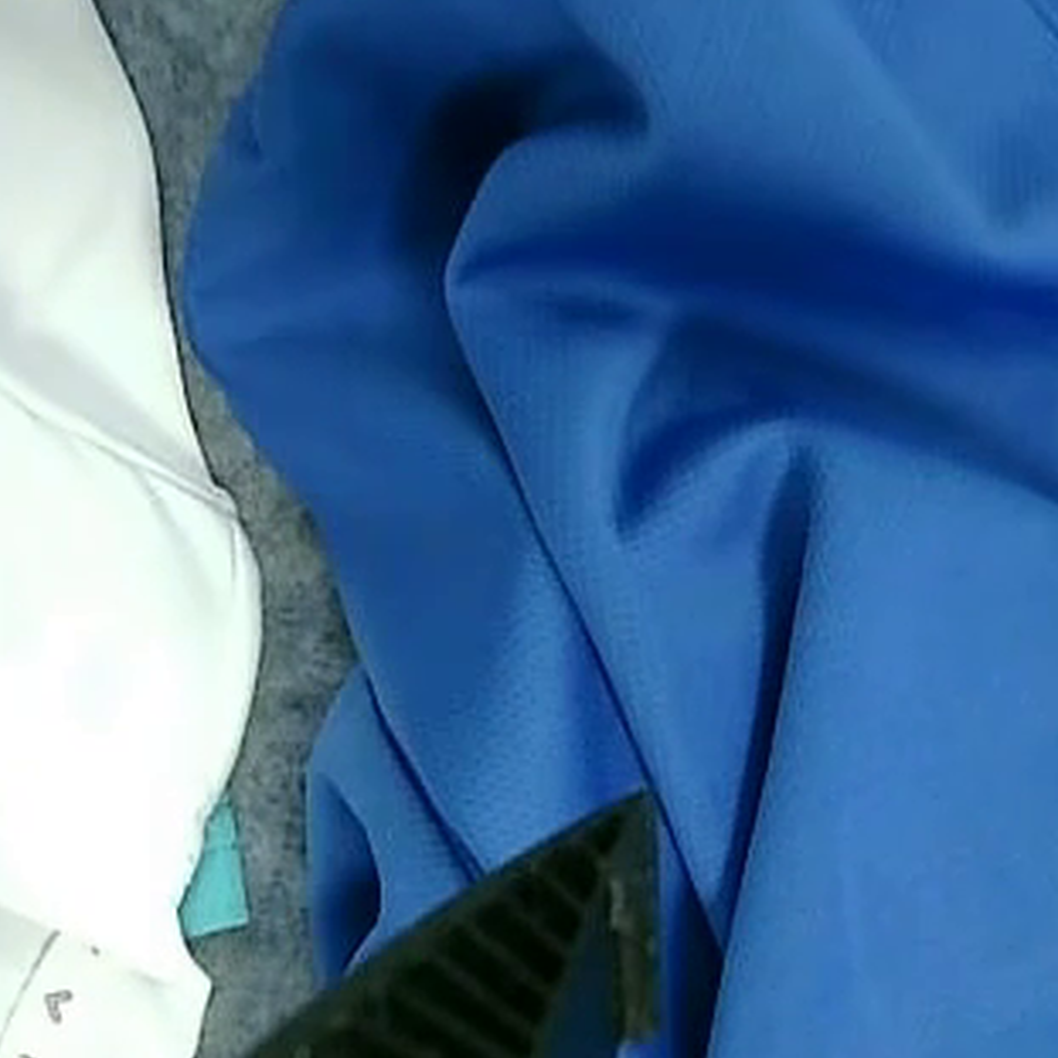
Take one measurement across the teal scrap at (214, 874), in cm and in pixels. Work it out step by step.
Real span ≈ 1.8 cm
Endpoints: (214, 814), (214, 933)
Span in pixels = 933 − 814 = 119 px
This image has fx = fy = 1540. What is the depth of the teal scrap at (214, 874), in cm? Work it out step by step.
Distance = focal length × real span ÷ span in pixels = 1540 × 1.8 ÷ 119 = 23.3 cm
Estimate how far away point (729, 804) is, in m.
0.220
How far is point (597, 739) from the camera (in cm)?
21.7
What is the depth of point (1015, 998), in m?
0.229
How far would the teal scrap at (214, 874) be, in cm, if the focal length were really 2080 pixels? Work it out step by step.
Distance = focal length × real span ÷ span in pixels = 2080 × 1.8 ÷ 119 = 31.5 cm
